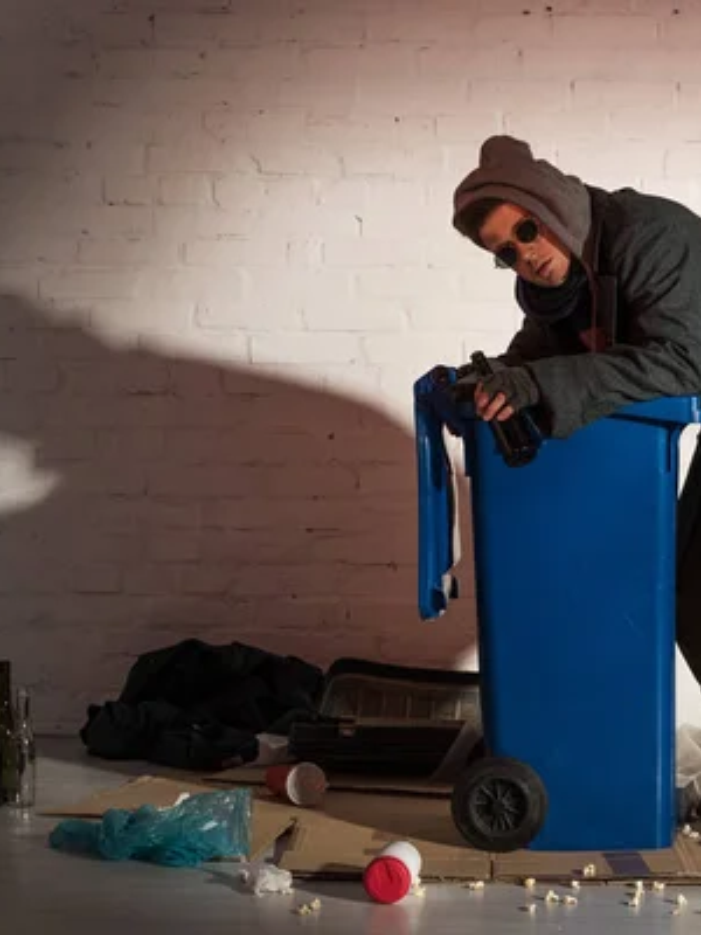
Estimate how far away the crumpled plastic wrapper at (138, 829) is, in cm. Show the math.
Opposite edges: (49, 846), (250, 816)
Physical span ≈ 38.6 cm
Span in the image = √((250 - 49)² + (846 - 816)²) = 203 px
Focal length ≈ 2120 px
Distance from the camera = focal length · physical span / span in the image = 2120 · 38.6 / 203 = 403.1 cm
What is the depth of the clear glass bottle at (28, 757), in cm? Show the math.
Opposite edges: (26, 691), (27, 810)
Physical span ≈ 25.7 cm
Span in the image = √((27 - 26)² + (810 - 691)²) = 119 px
Distance from the camera = focal length · physical span / span in the image = 2120 · 25.7 / 119 = 457.8 cm
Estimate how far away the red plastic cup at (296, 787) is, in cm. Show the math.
Opposite edges: (265, 784), (329, 784)
Physical span ≈ 13.6 cm
Span in the image = 329 - 265 = 64 px
Distance from the camera = focal length · physical span / span in the image = 2120 · 13.6 / 64 = 450.5 cm
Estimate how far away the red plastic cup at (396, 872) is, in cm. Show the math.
Opposite edges: (393, 841), (393, 904)
Physical span ≈ 10.7 cm
Span in the image = 904 - 841 = 63 px
Distance from the camera = focal length · physical span / span in the image = 2120 · 10.7 / 63 = 360.1 cm
